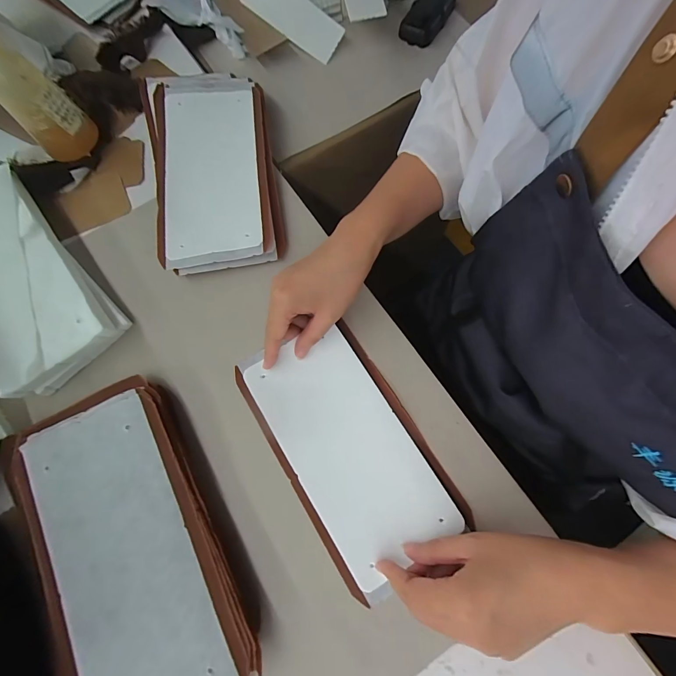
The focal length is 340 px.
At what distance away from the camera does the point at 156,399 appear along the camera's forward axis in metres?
0.33

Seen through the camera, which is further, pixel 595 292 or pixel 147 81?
pixel 147 81

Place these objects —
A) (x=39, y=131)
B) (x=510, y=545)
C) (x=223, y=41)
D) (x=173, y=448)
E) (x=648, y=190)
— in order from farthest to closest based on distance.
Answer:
(x=223, y=41)
(x=39, y=131)
(x=173, y=448)
(x=510, y=545)
(x=648, y=190)

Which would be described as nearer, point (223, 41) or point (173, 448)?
point (173, 448)

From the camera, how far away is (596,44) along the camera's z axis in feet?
0.57

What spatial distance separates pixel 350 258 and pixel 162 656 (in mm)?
347

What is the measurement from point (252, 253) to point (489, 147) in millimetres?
244

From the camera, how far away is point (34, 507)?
0.979 ft

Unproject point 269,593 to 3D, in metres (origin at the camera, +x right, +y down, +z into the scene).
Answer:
(-0.061, 0.229, 0.306)

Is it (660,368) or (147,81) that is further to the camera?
(147,81)

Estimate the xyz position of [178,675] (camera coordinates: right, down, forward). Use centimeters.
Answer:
(-12.1, 25.6, 25.9)

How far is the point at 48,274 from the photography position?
351 millimetres

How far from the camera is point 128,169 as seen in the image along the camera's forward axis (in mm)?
427

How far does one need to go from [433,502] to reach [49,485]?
0.34 meters

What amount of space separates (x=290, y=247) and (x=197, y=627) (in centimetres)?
36.0

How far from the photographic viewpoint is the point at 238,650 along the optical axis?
268mm

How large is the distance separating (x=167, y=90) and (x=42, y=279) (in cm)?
27.7

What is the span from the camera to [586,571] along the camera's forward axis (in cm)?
23.2

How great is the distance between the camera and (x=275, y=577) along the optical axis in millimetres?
311

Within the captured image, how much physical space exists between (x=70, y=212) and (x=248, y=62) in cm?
32.6

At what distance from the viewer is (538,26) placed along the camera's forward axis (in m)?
0.19

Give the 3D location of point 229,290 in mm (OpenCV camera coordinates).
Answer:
(-121, -53, 383)

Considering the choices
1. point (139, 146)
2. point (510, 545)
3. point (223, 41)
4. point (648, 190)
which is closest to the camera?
point (648, 190)
